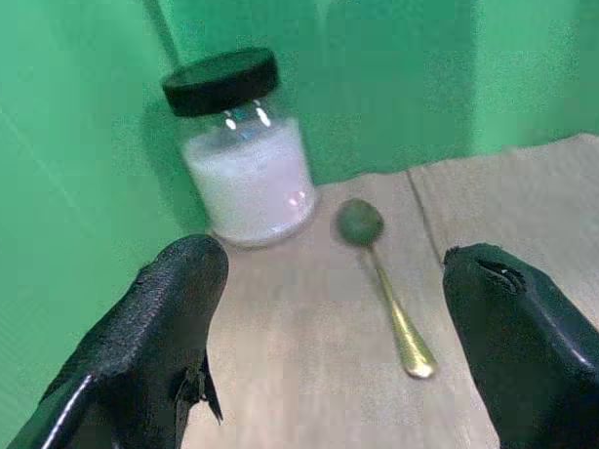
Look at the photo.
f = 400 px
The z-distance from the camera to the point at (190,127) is 13.2 inches.
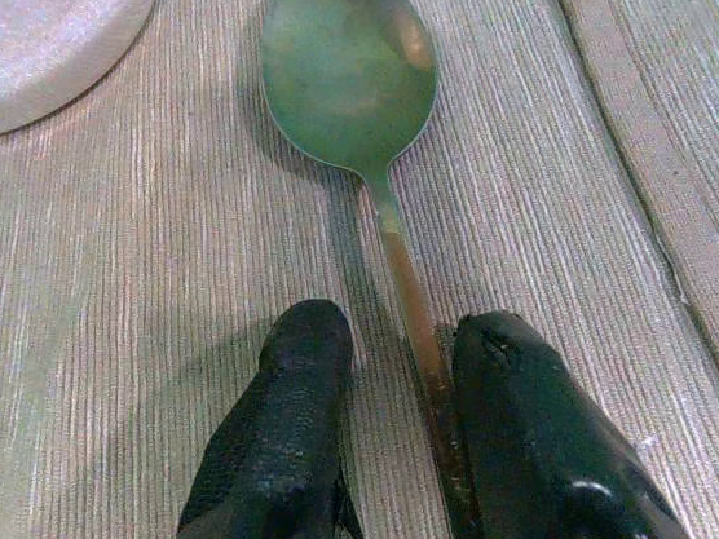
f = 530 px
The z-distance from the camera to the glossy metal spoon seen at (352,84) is 4.9 inches.
